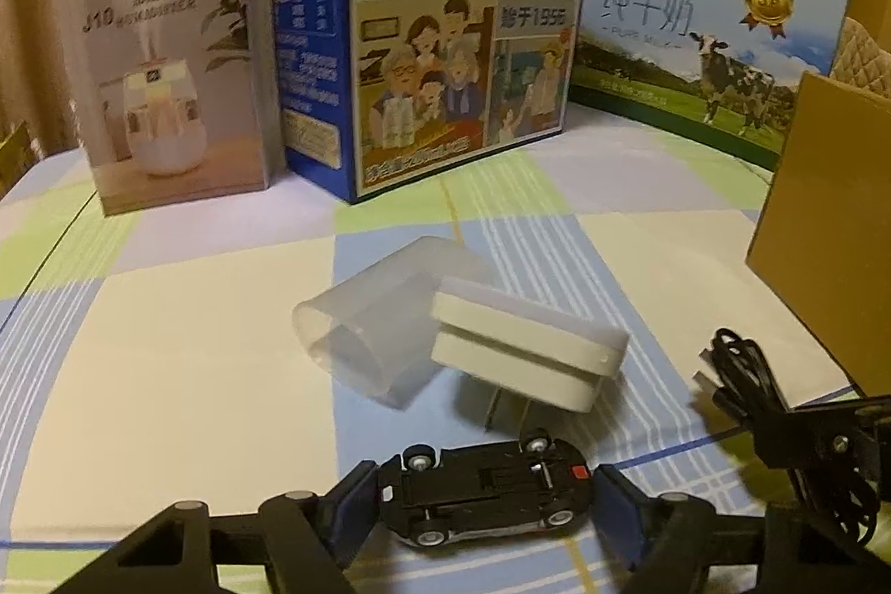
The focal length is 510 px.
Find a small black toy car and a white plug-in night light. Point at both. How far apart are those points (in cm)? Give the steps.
Small black toy car: pixel (482, 490), depth ≈ 13.8 cm
White plug-in night light: pixel (526, 354), depth ≈ 14.8 cm
Offset across the image ≈ 4.0 cm
Depth offset = 14.8 - 13.8 = 1.0 cm
Distance = √(offset across the image² + depth offset²) = √(4.0² + 1.0²) = 4.1 cm
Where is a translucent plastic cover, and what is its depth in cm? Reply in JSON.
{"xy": [366, 334], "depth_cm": 17.4}
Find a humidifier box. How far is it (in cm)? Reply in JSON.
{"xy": [169, 75], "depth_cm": 23.0}
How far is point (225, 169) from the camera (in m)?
0.287
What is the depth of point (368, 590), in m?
0.137
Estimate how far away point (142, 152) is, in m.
0.258
